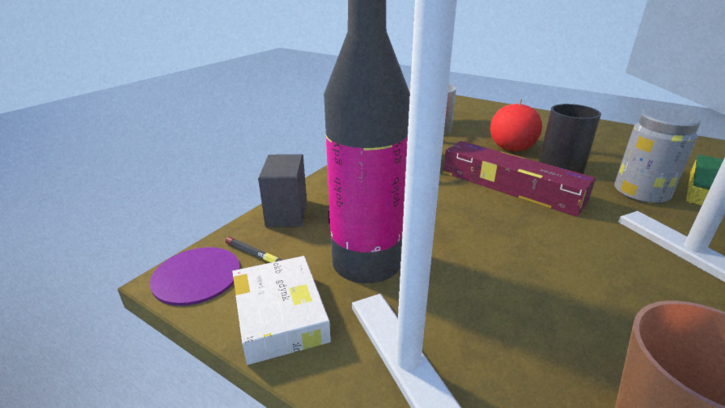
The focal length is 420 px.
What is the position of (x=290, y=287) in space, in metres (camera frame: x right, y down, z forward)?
(-0.067, 0.077, 0.391)

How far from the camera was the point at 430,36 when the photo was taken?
0.675ft

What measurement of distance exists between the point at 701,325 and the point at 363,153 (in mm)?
267

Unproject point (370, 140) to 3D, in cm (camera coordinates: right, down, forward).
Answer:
(0.7, -5.3, 35.6)

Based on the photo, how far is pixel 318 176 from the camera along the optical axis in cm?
64.5

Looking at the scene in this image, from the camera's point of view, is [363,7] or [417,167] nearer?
[417,167]

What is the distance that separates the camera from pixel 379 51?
1.108ft

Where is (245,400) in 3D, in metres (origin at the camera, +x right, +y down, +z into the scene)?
(-0.370, 0.621, 1.343)

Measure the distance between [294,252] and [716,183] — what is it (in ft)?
1.451

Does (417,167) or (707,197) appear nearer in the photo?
(417,167)

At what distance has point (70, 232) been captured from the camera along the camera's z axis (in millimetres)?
2151

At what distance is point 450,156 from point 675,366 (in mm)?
392

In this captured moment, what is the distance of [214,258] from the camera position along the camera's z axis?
1.528ft

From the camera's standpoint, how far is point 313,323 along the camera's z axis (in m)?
0.354

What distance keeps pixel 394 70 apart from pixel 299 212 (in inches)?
9.03

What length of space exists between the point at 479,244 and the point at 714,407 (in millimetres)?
287

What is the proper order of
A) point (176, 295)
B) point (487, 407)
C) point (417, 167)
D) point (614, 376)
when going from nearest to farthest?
1. point (417, 167)
2. point (487, 407)
3. point (614, 376)
4. point (176, 295)

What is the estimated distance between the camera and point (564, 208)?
1.799 ft

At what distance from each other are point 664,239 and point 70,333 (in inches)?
73.19

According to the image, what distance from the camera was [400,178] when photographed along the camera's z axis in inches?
15.45

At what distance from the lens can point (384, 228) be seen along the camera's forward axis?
0.406 m

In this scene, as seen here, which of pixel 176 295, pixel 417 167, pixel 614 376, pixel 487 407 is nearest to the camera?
pixel 417 167
